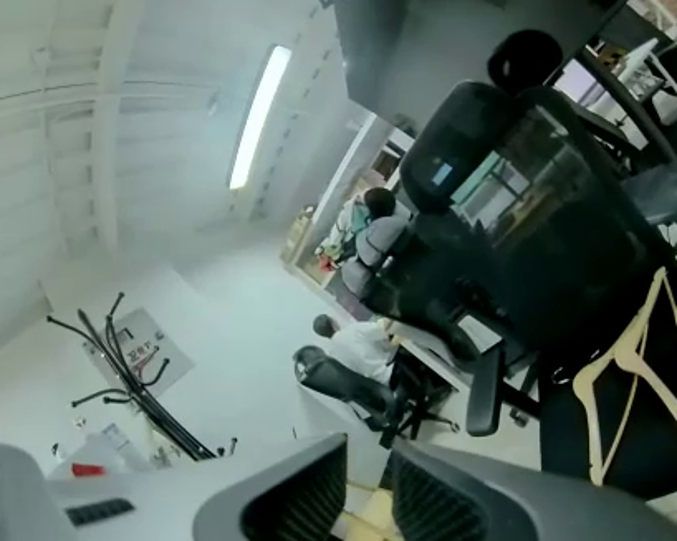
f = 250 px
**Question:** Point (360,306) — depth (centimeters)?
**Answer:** Approximately 227.9 centimeters.

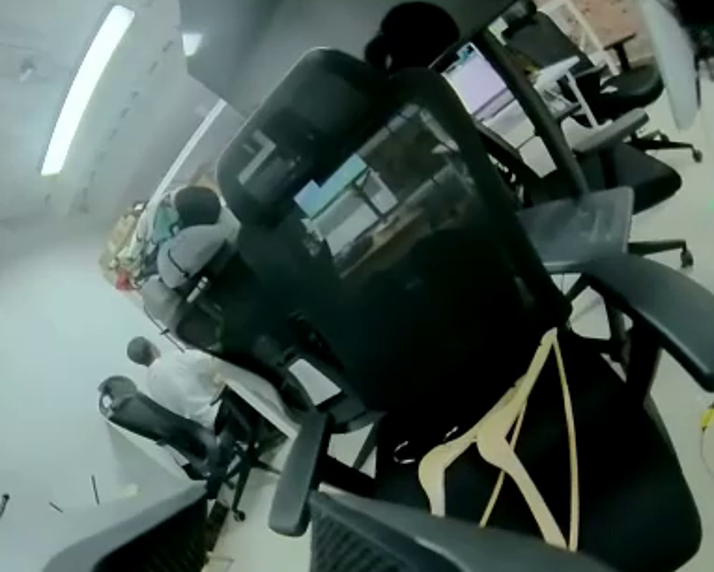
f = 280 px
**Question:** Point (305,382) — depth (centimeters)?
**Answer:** Approximately 82.3 centimeters.

